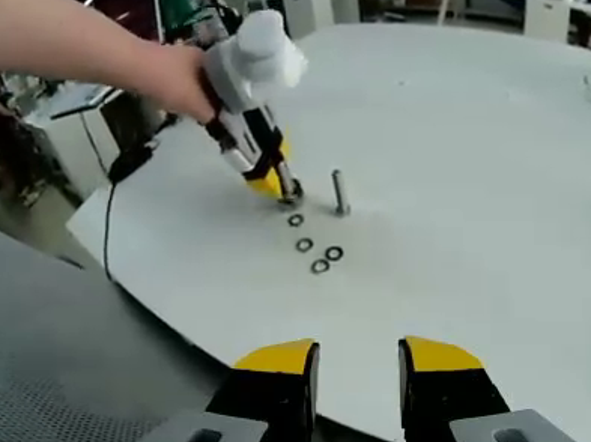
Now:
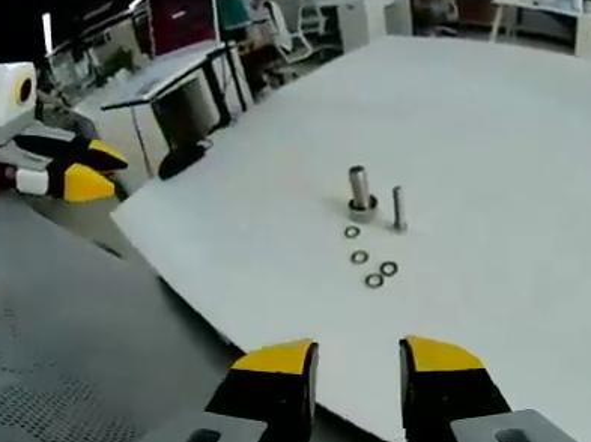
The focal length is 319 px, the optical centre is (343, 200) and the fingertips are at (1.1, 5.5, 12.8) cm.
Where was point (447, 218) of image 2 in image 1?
[393, 200]
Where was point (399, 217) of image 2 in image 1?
[341, 200]
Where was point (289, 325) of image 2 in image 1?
[248, 322]
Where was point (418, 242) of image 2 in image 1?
[368, 228]
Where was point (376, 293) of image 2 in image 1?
[323, 280]
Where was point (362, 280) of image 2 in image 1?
[308, 267]
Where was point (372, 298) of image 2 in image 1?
[320, 286]
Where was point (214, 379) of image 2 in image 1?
[180, 382]
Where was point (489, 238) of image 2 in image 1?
[438, 217]
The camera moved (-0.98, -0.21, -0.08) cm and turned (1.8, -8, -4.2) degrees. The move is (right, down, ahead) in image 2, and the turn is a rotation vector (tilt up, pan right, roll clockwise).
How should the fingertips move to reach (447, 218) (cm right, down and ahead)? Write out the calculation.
Same point in image 1: (393, 200)
Lens distortion: small
Without the rotation = (393, 200) rotated by (-1.8, 8, 4.2) degrees = (439, 216)
Disparity in x = 439 - 447 = -8 px, too small to triangulate
Depth by eye: about 36.3 cm
Right of the camera: about 12.2 cm
Down from the camera: about 2.1 cm
Offset = (right, down, depth) - fingertips = (12.2, 2.1, 36.3) - (1.1, 5.5, 12.8) = (11.1, -3.4, 23.5) cm
Between the fingers? no
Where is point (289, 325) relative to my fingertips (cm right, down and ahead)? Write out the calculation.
Same point in image 1: (248, 322)
Lens distortion: too large to triangulate
Depth by eye: about 29.0 cm
Right of the camera: about -5.3 cm
Down from the camera: about 12.1 cm
Offset = (right, down, depth) - fingertips = (-5.3, 12.1, 29.0) - (1.1, 5.5, 12.8) = (-6.4, 6.6, 16.2) cm
Between the fingers? no
